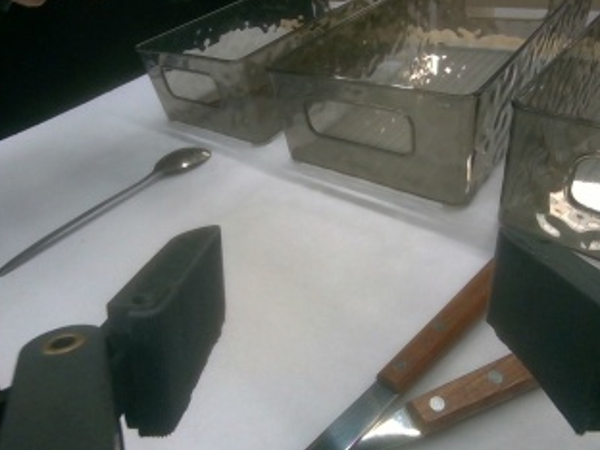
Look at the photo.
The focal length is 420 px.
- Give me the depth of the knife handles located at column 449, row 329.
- 186 mm
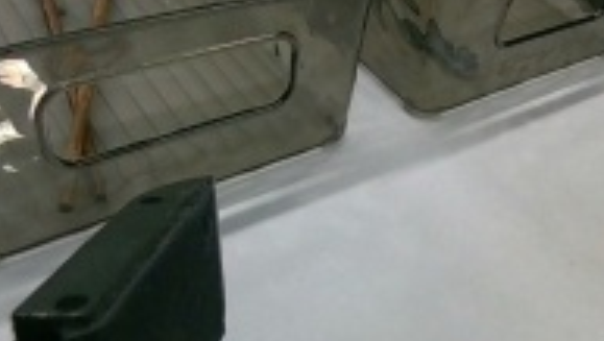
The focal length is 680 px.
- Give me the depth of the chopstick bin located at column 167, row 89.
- 292 mm
